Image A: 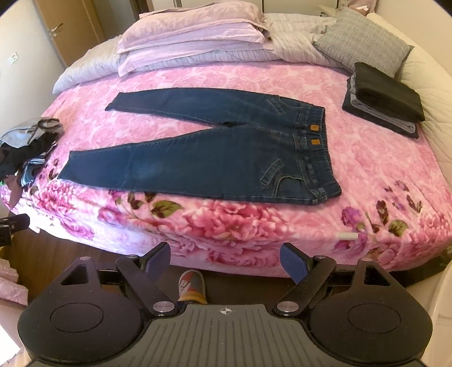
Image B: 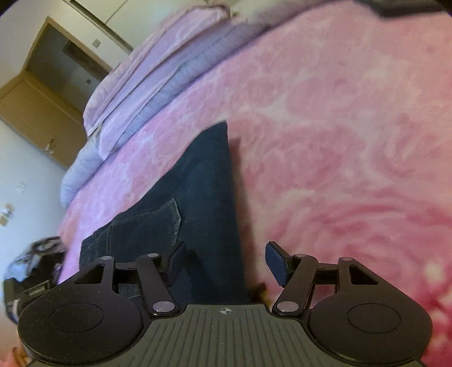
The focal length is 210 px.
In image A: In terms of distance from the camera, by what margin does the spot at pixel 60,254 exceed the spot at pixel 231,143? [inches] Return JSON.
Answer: {"value_in": 16.9}
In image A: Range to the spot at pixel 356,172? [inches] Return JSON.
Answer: {"value_in": 19.1}
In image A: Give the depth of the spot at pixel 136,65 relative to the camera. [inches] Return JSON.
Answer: {"value_in": 30.7}
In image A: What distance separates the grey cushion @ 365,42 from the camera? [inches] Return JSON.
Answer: {"value_in": 21.2}
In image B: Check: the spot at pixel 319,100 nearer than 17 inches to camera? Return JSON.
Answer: {"value": true}
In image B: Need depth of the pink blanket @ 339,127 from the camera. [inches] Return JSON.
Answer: {"value_in": 8.0}
